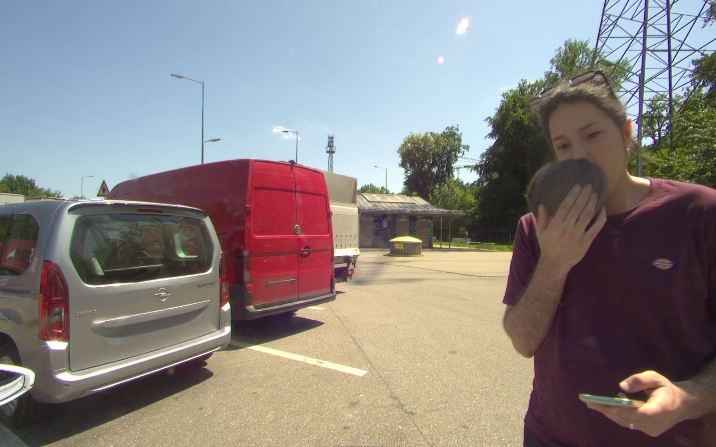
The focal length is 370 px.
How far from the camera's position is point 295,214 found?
18.1 feet

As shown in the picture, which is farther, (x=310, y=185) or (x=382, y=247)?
(x=382, y=247)

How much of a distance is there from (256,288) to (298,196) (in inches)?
58.8

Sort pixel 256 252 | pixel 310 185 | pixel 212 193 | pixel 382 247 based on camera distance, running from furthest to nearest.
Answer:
pixel 382 247
pixel 310 185
pixel 212 193
pixel 256 252

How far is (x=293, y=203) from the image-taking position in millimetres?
5485

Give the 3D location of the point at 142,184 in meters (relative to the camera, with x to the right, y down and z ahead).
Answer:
(-3.98, -0.80, 6.75)

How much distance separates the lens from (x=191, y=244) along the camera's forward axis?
12.0 ft

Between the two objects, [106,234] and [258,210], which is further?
[258,210]

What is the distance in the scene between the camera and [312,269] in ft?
18.9

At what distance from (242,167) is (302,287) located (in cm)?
190

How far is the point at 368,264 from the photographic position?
57.1 feet

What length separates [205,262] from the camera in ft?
12.6

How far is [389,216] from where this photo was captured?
29.7 metres

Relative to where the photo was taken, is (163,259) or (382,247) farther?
(382,247)

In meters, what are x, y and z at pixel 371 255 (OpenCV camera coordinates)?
(0.81, 1.43, 21.90)

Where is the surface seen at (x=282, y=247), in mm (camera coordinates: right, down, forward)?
(-1085, 241, 5265)

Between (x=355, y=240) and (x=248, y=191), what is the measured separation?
479 cm

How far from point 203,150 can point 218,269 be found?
26.1m

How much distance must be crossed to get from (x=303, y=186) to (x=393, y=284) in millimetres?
6154

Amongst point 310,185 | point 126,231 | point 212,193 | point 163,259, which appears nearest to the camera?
point 126,231

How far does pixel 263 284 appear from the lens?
4.97 meters

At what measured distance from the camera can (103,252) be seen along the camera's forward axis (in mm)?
3244

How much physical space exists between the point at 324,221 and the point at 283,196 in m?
0.96
